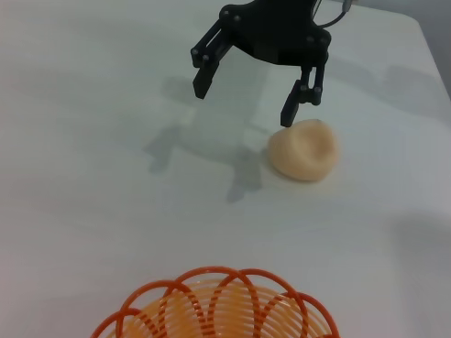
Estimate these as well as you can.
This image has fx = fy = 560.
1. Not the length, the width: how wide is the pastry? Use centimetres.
About 6.6 cm across.
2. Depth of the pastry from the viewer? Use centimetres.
The pastry sits about 48.6 cm away.
